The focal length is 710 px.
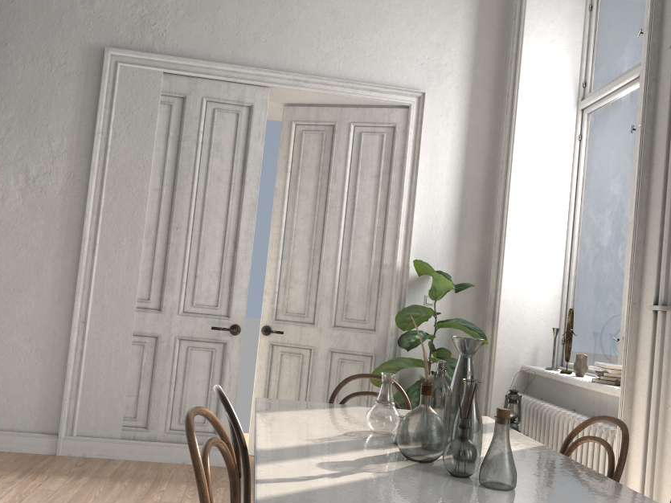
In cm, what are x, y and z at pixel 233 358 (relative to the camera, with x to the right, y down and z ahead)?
(-75, 79, 523)

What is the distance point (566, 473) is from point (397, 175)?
353cm

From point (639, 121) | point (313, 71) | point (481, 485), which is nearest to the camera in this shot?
point (481, 485)

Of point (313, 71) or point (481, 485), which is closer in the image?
point (481, 485)

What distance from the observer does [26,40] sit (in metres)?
5.20

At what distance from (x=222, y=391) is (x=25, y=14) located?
4.04 meters

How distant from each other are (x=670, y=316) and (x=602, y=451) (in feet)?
3.17

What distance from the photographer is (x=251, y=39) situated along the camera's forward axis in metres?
5.38

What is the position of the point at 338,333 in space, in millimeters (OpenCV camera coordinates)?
(25, 628, 5472)

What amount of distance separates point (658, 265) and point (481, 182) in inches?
101

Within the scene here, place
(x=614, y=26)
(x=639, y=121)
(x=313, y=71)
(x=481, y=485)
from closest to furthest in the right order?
(x=481, y=485), (x=639, y=121), (x=614, y=26), (x=313, y=71)

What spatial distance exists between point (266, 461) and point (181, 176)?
11.9 feet

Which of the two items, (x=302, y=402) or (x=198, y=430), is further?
(x=198, y=430)

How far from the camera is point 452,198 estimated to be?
18.0ft

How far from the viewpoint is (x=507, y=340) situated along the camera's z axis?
5.07m

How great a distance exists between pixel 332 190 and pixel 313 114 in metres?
0.64

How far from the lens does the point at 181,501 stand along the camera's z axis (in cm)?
417

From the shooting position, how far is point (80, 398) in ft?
16.7

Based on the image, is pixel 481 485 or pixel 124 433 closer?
pixel 481 485

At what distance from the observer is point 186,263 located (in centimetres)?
524

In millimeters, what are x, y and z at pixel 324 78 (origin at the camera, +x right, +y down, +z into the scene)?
(-83, -1297, 5376)

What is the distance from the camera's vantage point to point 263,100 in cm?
538

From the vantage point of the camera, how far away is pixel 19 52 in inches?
204
